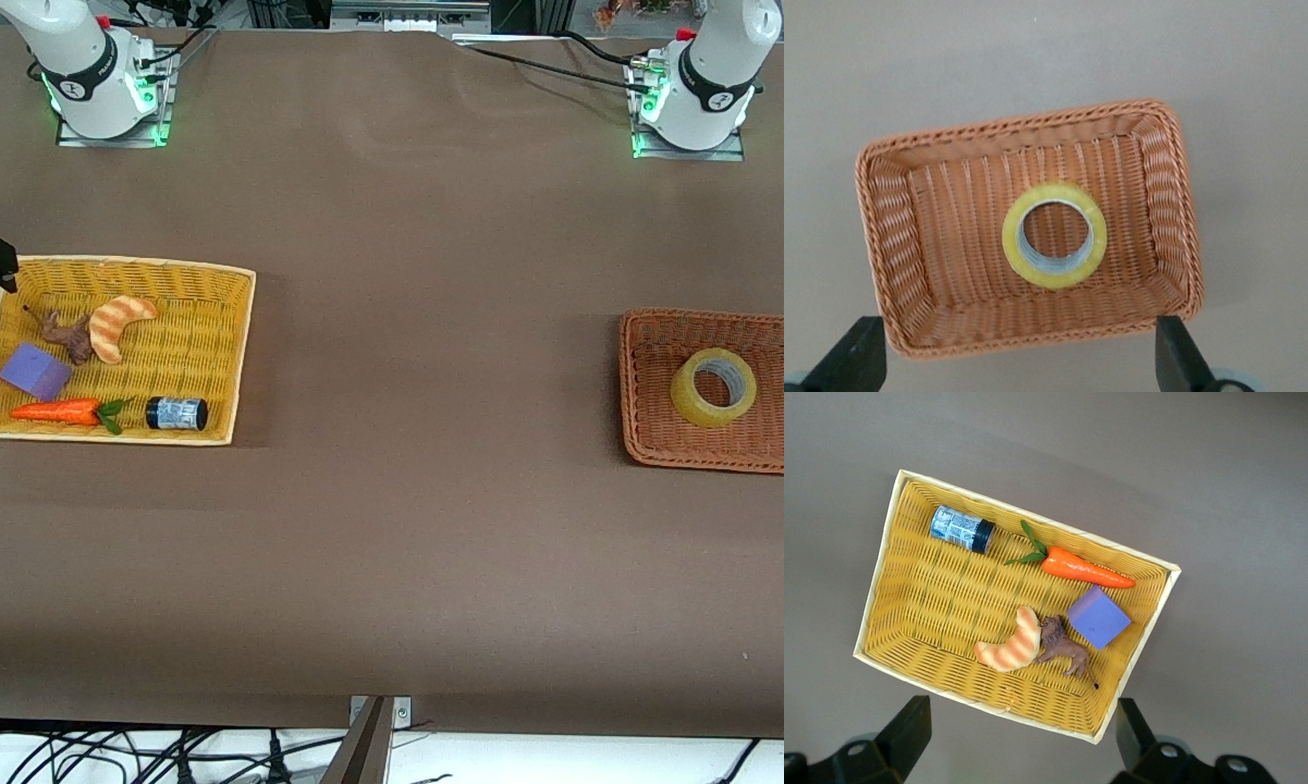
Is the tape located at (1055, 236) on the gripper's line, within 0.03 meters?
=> nope
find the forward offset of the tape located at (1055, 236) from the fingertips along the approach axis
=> 0.370 meters
